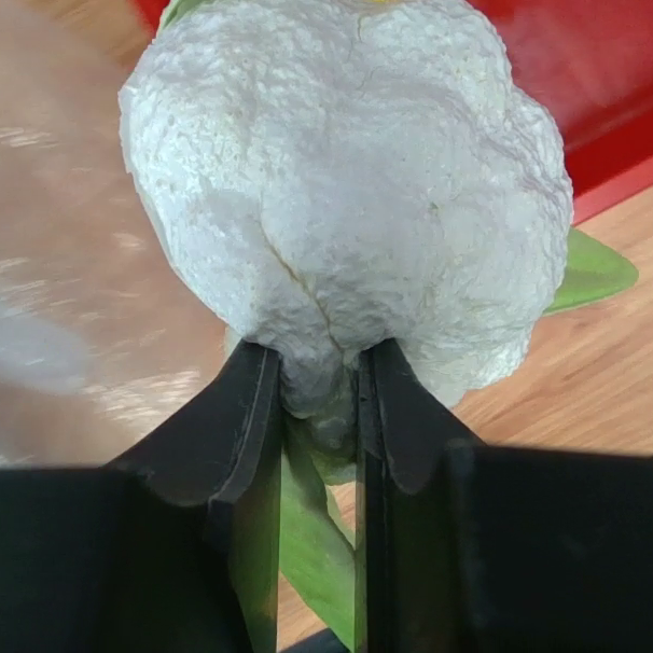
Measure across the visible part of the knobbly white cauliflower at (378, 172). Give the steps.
Real size ≈ 7.7 cm
Endpoints: (194, 291), (514, 85)
Size in pixels = sqrt((514 - 194)^2 + (291 - 85)^2) = 381 px
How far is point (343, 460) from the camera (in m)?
0.13
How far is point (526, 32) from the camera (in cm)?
38.1
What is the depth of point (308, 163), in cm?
12.2
